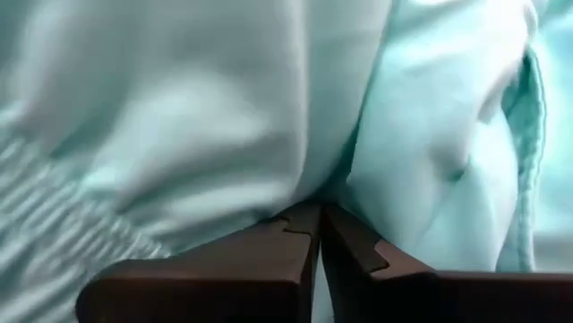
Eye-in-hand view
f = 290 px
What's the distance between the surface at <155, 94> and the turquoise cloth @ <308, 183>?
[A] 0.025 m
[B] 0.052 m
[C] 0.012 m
B
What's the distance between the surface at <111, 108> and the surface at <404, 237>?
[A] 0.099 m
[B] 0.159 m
A
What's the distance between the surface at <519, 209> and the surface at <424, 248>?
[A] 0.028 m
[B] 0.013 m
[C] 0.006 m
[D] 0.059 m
D
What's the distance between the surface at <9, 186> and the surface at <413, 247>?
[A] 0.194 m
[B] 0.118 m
B
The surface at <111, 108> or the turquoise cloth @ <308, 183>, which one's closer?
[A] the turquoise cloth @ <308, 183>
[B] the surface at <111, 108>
B
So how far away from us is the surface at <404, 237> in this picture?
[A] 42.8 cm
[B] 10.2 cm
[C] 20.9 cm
B
